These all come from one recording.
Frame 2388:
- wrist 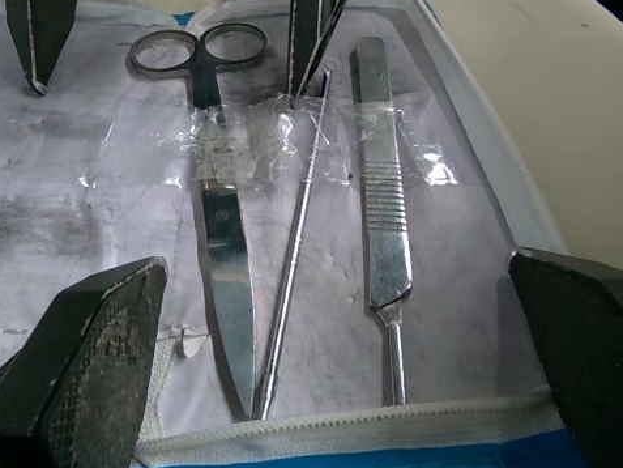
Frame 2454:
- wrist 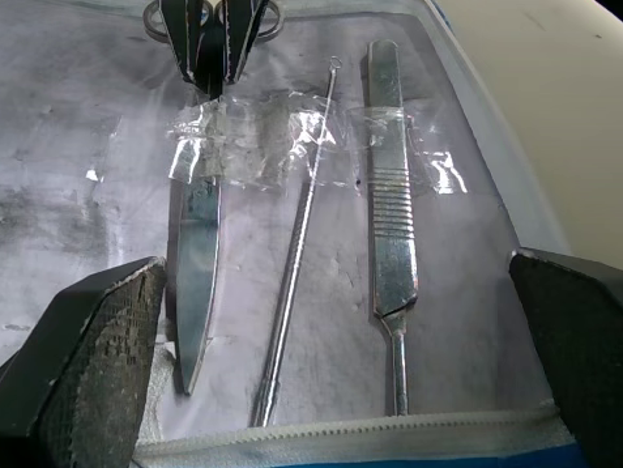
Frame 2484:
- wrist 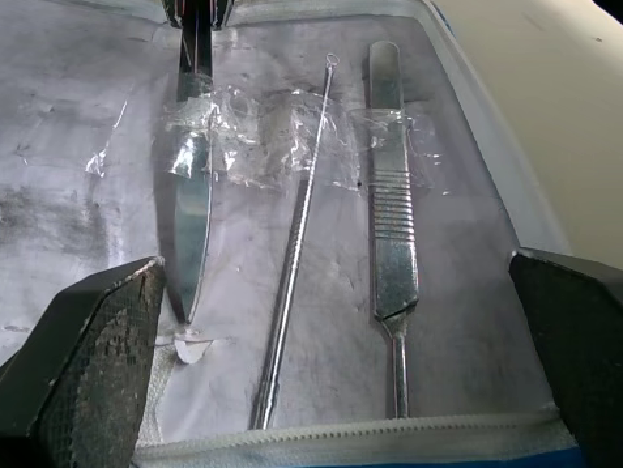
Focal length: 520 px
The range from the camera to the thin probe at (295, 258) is 0.100m.
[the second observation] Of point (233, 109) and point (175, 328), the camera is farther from point (233, 109).
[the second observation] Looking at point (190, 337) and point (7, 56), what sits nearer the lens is point (190, 337).
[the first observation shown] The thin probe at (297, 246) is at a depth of 0.107m.
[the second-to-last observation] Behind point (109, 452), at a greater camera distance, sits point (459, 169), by 0.047m.
